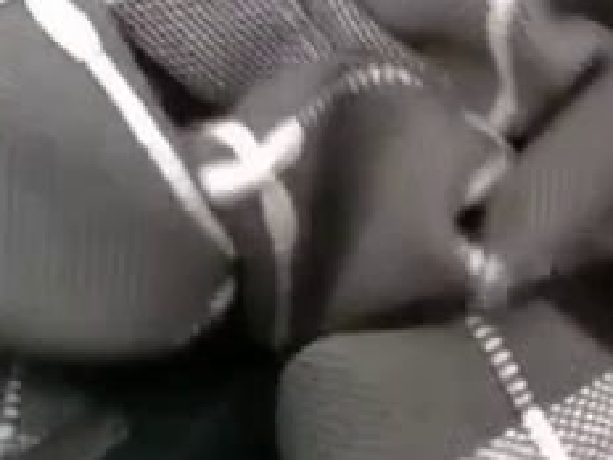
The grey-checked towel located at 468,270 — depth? 8.1 centimeters.
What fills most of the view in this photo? A close-up of crumpled, folded grey material with white markings fills most of the view.
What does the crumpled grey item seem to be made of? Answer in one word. Fabric
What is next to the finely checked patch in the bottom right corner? A white stripe that is partly broken into short dashes runs next to it.
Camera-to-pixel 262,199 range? 8.2 centimeters.
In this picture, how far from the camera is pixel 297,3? 8.3 centimeters.
